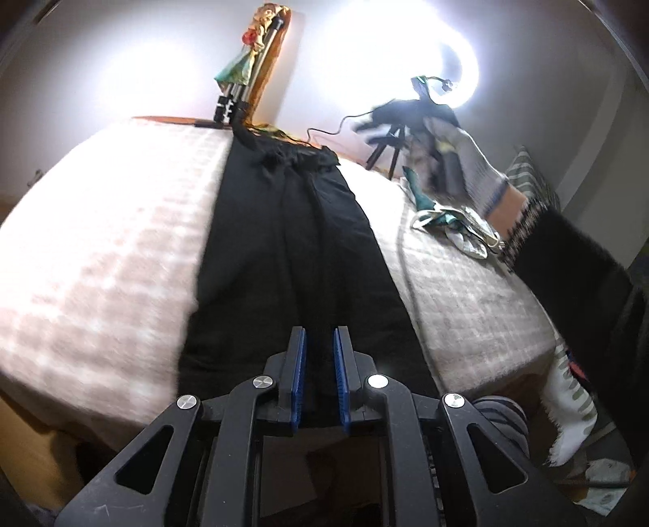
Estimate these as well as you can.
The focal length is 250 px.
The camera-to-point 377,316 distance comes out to 23.4 cm.
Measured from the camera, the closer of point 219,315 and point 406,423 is point 406,423.
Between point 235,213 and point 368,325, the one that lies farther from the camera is point 235,213.
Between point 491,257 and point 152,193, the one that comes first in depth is point 152,193.
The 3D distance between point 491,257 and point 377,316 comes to 54.9 cm.
